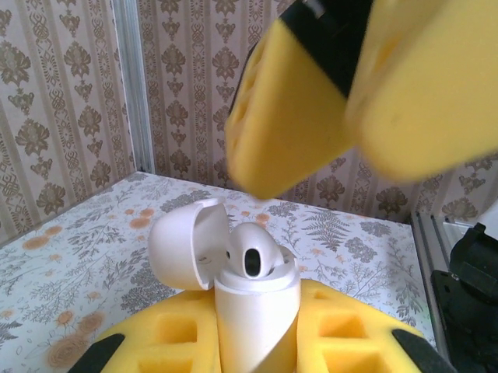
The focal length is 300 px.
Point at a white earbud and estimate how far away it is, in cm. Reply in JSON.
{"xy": [253, 258], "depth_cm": 6.8}
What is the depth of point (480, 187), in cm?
62.5
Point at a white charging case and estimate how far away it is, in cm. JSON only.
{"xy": [256, 311], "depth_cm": 6.4}
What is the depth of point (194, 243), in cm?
7.2
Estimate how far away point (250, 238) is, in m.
0.069
